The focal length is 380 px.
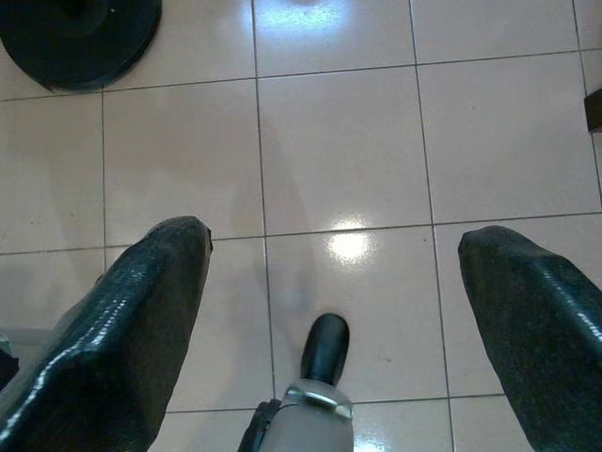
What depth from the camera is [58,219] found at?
0.683 m

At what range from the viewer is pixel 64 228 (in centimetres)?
67.9

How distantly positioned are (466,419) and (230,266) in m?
0.457

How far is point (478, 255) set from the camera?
9.1 centimetres

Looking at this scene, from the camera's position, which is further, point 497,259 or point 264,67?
point 264,67

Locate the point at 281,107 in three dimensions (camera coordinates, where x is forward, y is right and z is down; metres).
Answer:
(0.684, -0.038, -0.205)

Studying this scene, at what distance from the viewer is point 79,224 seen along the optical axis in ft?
2.227

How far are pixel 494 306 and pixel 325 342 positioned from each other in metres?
0.549

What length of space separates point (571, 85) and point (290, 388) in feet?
2.344

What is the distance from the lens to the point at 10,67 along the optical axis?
72.6cm

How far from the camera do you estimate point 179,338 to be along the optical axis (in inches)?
3.06

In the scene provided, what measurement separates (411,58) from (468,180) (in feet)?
0.791

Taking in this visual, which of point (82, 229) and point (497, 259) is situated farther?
point (82, 229)

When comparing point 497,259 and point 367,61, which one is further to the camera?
point 367,61

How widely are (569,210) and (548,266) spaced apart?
708mm

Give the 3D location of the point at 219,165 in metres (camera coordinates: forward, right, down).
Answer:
(0.680, -0.149, -0.101)

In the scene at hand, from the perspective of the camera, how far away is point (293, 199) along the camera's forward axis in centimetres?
66.5

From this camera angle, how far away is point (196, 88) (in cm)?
69.7

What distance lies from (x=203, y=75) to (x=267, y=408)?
592mm

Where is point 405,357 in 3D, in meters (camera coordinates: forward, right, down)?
(0.626, 0.169, 0.222)

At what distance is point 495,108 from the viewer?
67.2 cm

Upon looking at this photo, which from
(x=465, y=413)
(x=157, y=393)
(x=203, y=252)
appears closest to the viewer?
(x=157, y=393)

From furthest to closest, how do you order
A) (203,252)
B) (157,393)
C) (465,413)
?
(465,413)
(203,252)
(157,393)
